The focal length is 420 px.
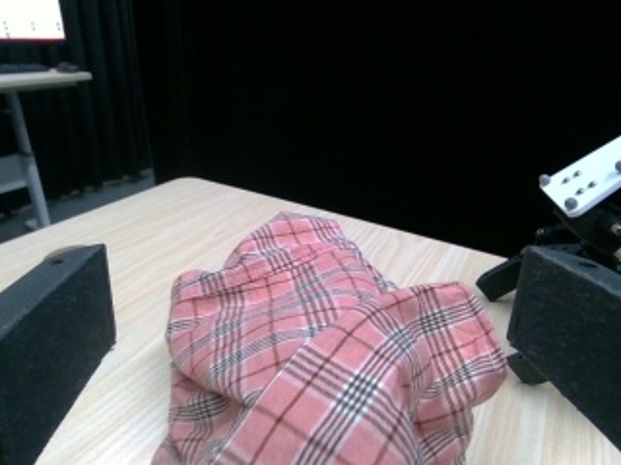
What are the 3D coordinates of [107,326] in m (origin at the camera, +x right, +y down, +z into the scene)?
(-0.046, 0.021, 0.091)

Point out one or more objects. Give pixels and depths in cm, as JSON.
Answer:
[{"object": "cloth", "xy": [328, 357], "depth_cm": 15.8}]

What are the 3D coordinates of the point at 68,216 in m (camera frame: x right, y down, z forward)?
(-1.281, -0.088, 2.126)

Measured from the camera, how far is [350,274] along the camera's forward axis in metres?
0.24

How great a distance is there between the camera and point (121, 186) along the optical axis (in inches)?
100.08

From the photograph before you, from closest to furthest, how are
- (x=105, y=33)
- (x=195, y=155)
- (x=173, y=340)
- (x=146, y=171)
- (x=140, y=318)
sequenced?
1. (x=173, y=340)
2. (x=140, y=318)
3. (x=195, y=155)
4. (x=105, y=33)
5. (x=146, y=171)

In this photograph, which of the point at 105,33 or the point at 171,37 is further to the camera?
the point at 105,33

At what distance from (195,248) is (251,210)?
114mm

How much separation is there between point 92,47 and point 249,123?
122.2cm

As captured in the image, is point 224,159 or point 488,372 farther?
point 224,159

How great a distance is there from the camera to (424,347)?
20.7 cm

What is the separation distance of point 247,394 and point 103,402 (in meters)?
0.15

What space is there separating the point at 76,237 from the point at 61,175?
2.15 meters

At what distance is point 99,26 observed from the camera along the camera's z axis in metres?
2.19

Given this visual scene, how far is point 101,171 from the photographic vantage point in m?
2.47

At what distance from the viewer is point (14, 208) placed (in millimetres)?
2122

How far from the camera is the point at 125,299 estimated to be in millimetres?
344

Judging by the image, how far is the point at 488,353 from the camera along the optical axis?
0.684ft
